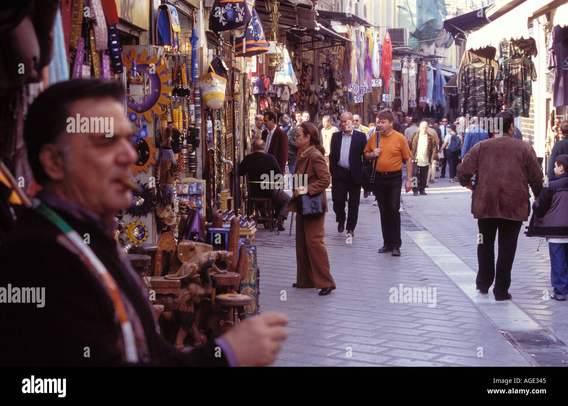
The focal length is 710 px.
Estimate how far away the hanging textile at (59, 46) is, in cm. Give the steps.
Edge pixels: (58, 9), (61, 81)
Actual size ≈ 29.6 cm
Size in the image = sqrt((61 - 58)^2 + (81 - 9)^2) = 72 px
Distance = focal length * actual size / size in the image = 710 * 29.6 / 72 = 291.9 cm
